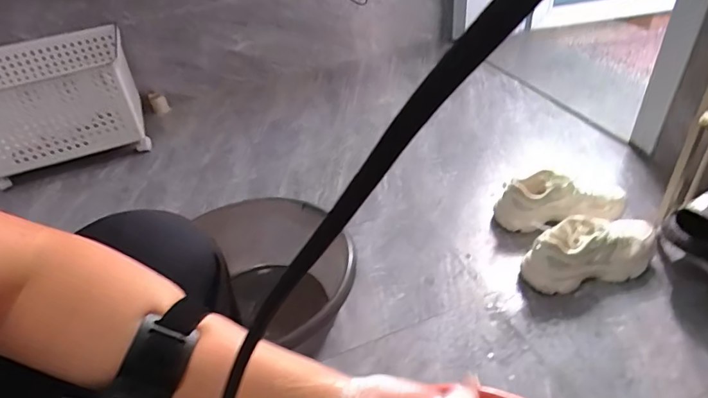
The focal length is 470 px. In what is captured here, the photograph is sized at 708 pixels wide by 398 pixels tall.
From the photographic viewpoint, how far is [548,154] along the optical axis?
1268 millimetres

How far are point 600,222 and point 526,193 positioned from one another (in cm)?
15.9

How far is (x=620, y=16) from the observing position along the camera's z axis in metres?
2.004

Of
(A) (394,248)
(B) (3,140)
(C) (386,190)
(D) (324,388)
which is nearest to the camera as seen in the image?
(D) (324,388)

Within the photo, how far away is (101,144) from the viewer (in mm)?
1391

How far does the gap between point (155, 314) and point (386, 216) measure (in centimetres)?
82.7

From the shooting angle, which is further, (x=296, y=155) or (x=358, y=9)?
(x=358, y=9)

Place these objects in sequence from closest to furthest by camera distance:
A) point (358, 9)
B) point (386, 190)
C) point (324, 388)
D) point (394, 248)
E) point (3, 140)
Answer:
1. point (324, 388)
2. point (394, 248)
3. point (386, 190)
4. point (3, 140)
5. point (358, 9)

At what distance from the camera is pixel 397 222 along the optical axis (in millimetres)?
1086

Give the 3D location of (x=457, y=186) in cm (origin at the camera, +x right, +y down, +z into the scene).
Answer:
(26.1, -3.2, 119.4)

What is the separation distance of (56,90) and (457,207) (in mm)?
1220

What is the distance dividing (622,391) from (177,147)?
1286mm

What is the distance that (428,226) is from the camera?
1071 mm

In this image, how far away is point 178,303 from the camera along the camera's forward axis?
31.2 centimetres

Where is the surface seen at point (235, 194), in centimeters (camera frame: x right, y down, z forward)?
(-31.9, -1.1, 126.7)

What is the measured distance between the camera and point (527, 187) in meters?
1.006

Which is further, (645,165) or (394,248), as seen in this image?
(645,165)

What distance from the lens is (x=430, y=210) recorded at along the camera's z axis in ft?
3.640

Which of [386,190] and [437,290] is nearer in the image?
[437,290]

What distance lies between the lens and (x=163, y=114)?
1.700 metres

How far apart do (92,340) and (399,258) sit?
0.753 metres

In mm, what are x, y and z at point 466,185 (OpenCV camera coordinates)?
(282, -33, 1181)

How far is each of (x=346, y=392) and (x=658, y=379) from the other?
67.2 cm
